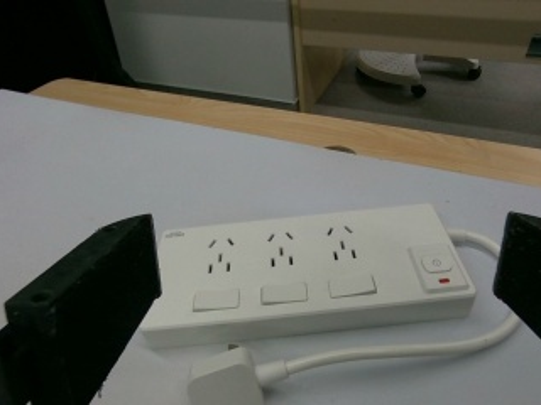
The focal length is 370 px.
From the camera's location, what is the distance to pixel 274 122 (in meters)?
0.483

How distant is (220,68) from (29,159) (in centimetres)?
124.1

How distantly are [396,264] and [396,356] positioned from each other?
0.204ft

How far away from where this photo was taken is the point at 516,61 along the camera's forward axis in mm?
1149

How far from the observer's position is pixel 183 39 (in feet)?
5.047

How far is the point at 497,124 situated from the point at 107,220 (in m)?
1.561

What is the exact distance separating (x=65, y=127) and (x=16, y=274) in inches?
9.63

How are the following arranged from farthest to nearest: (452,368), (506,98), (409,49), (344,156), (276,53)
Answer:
(506,98), (276,53), (409,49), (344,156), (452,368)

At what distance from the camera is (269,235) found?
0.275 meters

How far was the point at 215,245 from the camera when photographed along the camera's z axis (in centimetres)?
27.4

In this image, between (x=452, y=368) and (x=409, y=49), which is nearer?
(x=452, y=368)

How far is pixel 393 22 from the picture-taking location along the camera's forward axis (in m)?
1.241

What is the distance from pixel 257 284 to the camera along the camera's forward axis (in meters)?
0.244

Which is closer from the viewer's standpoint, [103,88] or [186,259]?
[186,259]

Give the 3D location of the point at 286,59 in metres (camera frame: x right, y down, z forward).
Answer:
(0.065, -0.563, 1.445)

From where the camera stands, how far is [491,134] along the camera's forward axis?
4.541 feet

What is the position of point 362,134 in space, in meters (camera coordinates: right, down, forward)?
(0.112, -0.083, 0.439)
